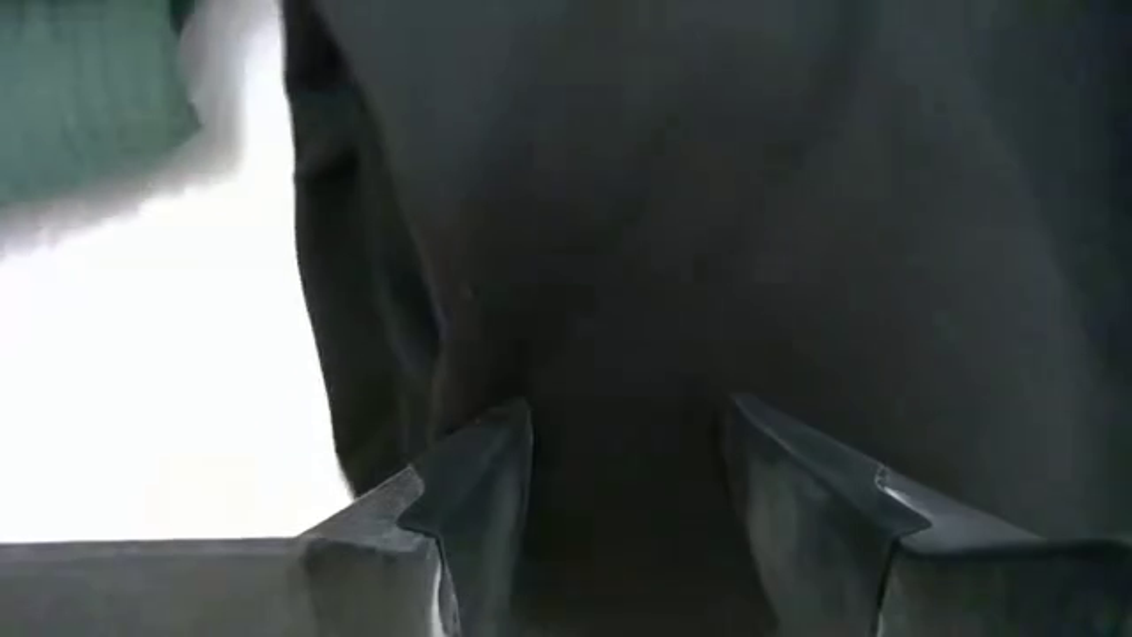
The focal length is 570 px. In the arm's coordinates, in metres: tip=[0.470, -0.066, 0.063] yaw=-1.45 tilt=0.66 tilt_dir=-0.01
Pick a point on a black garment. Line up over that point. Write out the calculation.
Black garment: at (662, 204)
Spot straight below the gripper: (598, 443)
Offset right in the image: about 0.018 m
Offset up in the image: about 0.062 m
Image right, in the arm's axes = (cos(yaw), sin(yaw)) = (cos(-1.45), sin(-1.45)) = (0.121, -0.993)
Image up, in the arm's axes = (-sin(yaw), cos(yaw)) = (0.993, 0.121)
Move = offset right * image right + offset up * image up = 0.018 * (0.121, -0.993) + 0.062 * (0.993, 0.121) = (0.064, -0.010) m
New position = tip + move = (0.470, -0.066) + (0.064, -0.010) = (0.534, -0.076) m
Distance to move = sqrt(0.064^2 + (-0.010)^2) = 0.065 m
Lined up before the move (within 0.02 m)? 0.065 >= 0.02, so no
